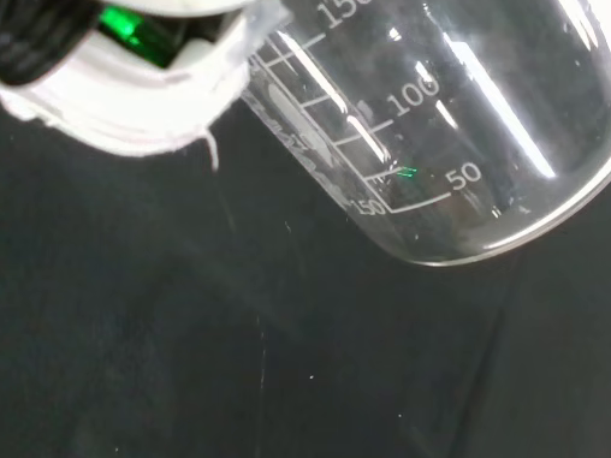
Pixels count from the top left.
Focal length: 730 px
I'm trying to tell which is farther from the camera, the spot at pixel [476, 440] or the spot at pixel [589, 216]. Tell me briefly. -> The spot at pixel [589, 216].
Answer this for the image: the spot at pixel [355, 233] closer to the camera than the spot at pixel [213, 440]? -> no
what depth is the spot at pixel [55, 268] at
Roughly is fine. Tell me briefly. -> 26 cm or so.
